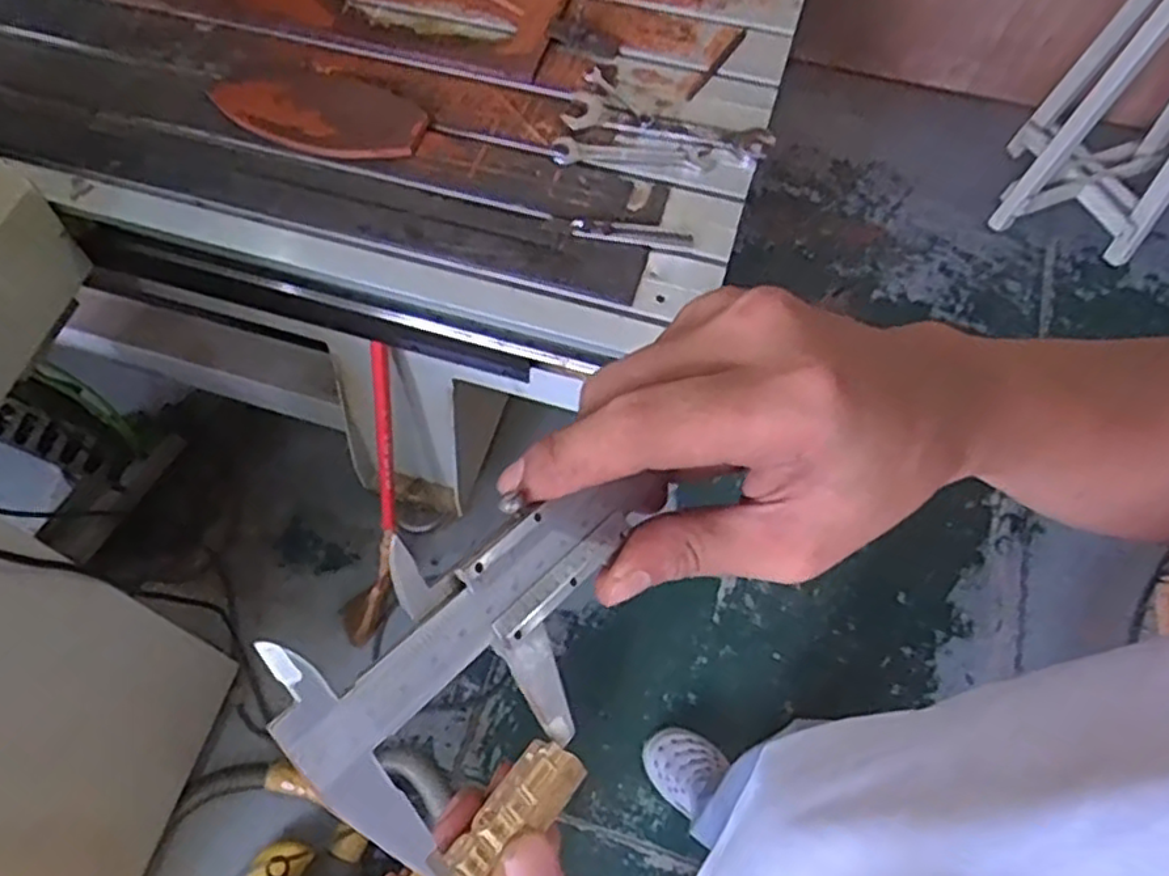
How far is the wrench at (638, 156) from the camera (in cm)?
96.2
